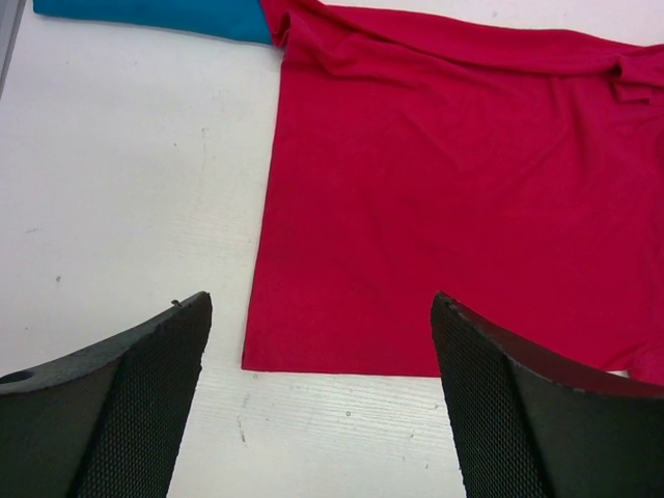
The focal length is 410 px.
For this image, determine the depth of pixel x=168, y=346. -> 11.1 cm
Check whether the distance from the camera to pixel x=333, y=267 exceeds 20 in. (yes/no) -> No
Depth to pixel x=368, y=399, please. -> 37.8 cm
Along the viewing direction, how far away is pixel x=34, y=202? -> 35.2 cm
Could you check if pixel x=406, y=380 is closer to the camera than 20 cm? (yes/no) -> No
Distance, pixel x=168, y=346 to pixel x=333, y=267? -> 27.7 cm
